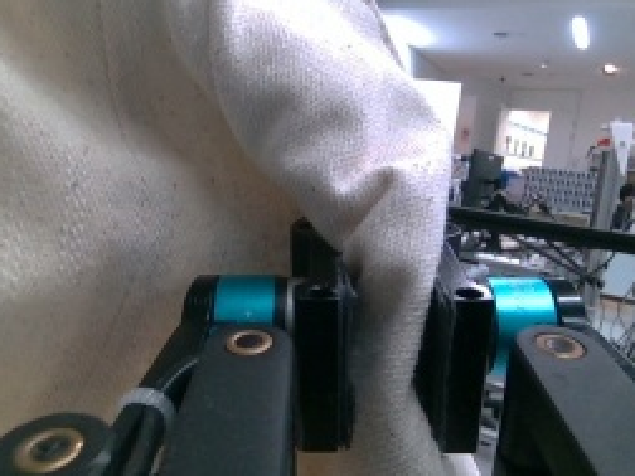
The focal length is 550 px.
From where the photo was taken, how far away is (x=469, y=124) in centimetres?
577.4

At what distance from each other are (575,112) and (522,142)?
0.671m

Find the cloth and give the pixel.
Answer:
(36, 159)

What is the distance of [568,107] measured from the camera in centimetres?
568.6

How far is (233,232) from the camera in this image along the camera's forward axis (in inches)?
5.71

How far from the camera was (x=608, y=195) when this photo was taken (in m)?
2.028

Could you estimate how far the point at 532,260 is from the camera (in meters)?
1.977

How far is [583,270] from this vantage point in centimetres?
194.2

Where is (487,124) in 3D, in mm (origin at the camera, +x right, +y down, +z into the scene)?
(1781, -1190, 5718)

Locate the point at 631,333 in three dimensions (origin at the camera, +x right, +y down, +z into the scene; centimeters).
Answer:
(167.6, 51.2, 291.1)

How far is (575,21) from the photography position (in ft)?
16.953

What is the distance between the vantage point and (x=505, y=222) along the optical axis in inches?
46.26
